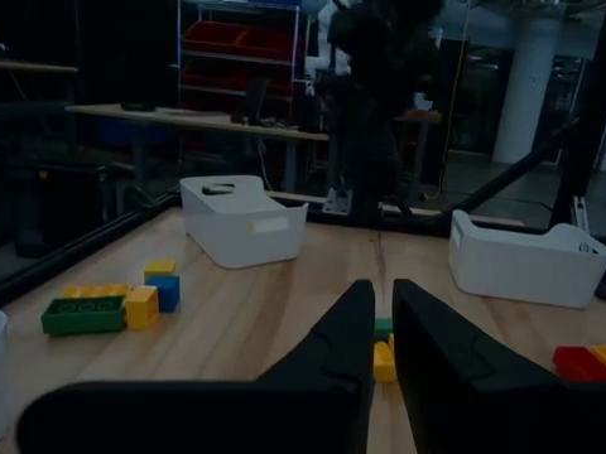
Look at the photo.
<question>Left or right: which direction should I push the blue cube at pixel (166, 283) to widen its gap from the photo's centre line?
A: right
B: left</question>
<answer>B</answer>
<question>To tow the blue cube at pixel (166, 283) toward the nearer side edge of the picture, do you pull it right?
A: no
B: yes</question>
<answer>A</answer>
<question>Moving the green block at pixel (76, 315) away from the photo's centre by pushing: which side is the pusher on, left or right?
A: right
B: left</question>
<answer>A</answer>
